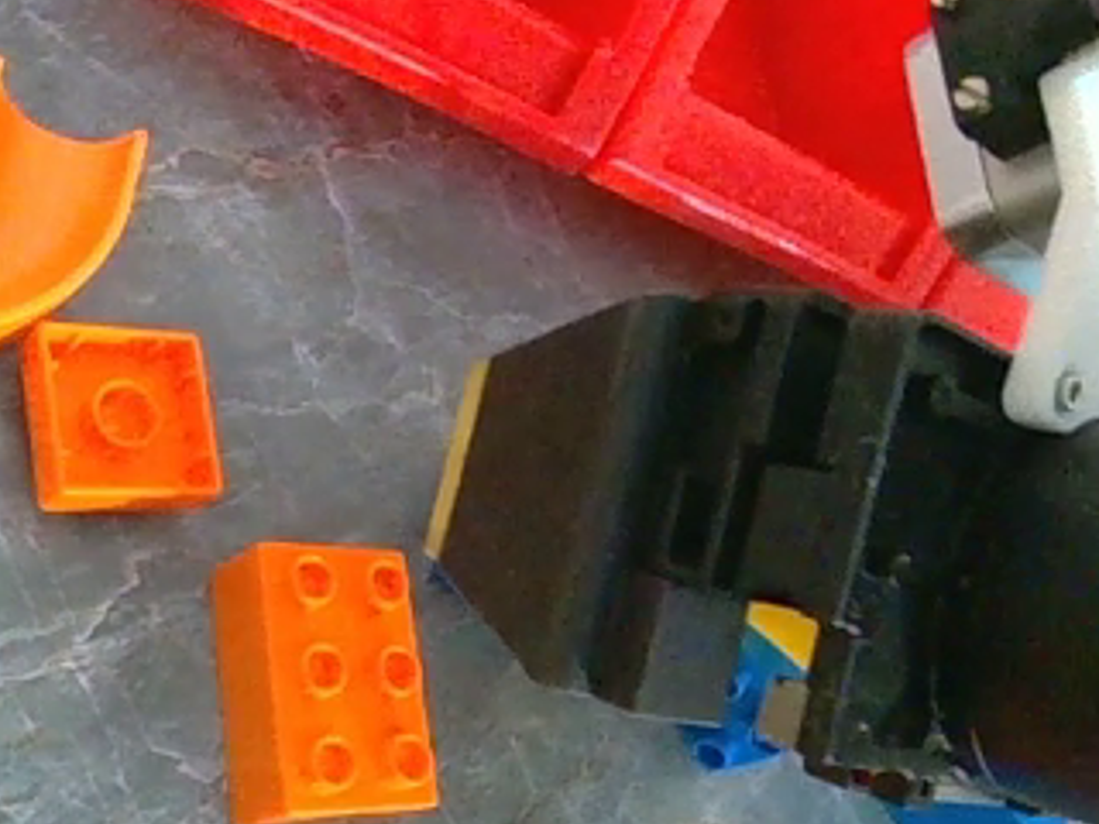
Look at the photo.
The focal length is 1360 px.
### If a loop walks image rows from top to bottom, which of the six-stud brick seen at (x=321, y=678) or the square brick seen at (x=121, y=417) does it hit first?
the square brick

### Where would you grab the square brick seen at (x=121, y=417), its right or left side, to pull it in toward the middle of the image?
right

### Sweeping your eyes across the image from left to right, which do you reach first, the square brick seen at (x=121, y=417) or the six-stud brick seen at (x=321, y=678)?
the square brick

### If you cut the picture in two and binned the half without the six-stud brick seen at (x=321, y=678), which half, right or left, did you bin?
right

